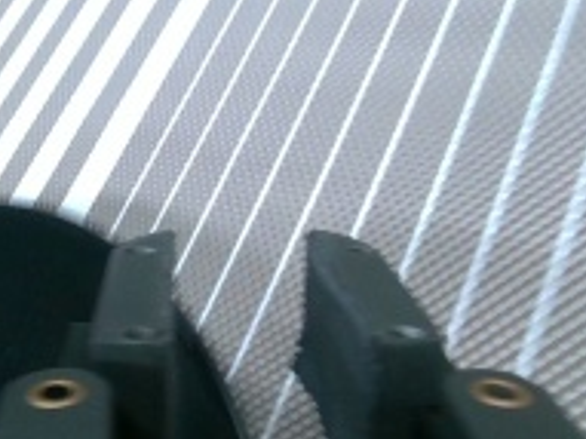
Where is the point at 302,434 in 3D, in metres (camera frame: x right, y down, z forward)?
(0.001, 0.036, 0.112)

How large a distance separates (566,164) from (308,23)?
0.08 metres

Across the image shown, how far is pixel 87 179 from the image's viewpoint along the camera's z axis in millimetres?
183

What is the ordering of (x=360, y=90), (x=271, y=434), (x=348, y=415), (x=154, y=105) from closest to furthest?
(x=348, y=415) < (x=271, y=434) < (x=360, y=90) < (x=154, y=105)

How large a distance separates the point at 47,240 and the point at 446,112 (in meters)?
0.10

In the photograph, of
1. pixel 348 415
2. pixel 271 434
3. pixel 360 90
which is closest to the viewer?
pixel 348 415

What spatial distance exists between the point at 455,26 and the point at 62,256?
4.18 inches

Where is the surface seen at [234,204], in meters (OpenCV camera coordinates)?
(-0.014, -0.004, 0.158)

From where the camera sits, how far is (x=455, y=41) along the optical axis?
0.519 ft

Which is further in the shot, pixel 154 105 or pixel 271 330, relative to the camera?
pixel 154 105

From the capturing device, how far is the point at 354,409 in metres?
0.08

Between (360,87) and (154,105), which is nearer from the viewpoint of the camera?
(360,87)

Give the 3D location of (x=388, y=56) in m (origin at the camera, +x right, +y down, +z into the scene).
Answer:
(0.021, -0.038, 0.164)

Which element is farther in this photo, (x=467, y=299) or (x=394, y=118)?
(x=394, y=118)

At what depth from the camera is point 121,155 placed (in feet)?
0.60

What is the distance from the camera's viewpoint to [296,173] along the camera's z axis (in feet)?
0.51

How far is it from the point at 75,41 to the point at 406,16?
0.11 meters

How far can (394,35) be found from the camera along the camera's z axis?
16.6 centimetres

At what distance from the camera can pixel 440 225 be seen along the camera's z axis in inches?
5.33

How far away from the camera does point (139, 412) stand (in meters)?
0.07

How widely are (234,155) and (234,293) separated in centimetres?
3.8

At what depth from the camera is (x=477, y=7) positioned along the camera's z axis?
161mm
